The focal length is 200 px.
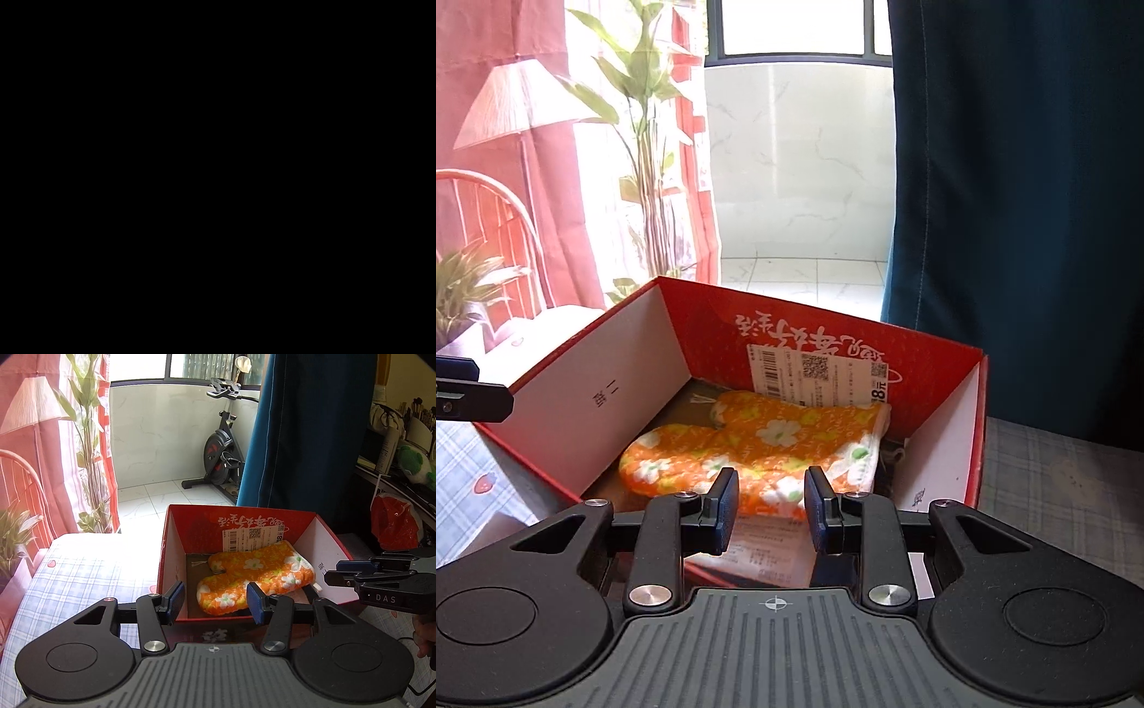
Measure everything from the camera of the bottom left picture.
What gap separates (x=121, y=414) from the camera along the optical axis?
1.412 metres

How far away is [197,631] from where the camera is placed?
19.8cm

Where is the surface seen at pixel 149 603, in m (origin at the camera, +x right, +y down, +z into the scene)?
(-0.032, 0.032, 0.092)

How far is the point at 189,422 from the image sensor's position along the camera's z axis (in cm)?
173.7

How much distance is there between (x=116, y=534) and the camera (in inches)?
19.16

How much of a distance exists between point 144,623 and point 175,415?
199.3 centimetres

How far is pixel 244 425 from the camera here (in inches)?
60.80

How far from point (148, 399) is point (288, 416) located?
64.02 inches

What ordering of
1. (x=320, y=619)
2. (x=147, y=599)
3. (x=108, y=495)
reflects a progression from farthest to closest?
1. (x=108, y=495)
2. (x=147, y=599)
3. (x=320, y=619)

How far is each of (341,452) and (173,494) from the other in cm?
156.3

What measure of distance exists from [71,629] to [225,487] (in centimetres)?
185.3

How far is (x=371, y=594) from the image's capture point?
137 millimetres

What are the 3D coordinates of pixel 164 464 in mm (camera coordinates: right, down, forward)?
(-493, -730, 1899)

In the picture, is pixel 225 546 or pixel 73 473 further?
pixel 73 473

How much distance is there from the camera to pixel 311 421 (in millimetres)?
372

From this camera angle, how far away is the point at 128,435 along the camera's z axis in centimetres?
156.6

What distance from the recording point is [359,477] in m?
0.490

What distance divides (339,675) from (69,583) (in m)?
0.447

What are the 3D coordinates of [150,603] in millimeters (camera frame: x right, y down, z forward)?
(-31, 32, 92)

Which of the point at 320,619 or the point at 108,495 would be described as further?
the point at 108,495

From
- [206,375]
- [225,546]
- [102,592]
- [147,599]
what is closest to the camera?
[147,599]

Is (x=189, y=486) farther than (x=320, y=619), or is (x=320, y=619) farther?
(x=189, y=486)

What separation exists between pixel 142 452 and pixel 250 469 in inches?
61.86
